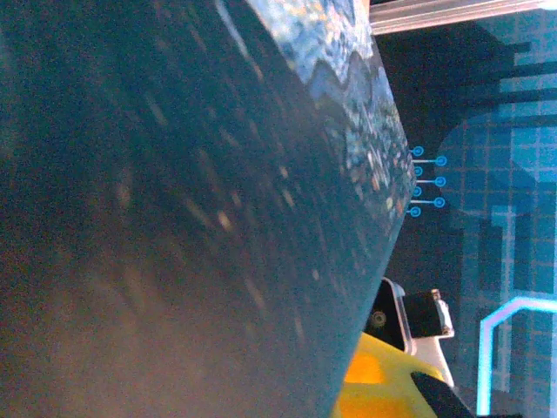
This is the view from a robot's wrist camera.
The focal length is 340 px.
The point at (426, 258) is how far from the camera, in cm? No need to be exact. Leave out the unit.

60

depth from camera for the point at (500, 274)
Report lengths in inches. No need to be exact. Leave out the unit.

22

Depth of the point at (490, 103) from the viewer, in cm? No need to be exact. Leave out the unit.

57

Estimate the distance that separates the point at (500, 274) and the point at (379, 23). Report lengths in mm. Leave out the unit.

496

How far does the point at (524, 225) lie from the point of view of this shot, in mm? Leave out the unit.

541

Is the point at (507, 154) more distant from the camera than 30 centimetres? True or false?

True

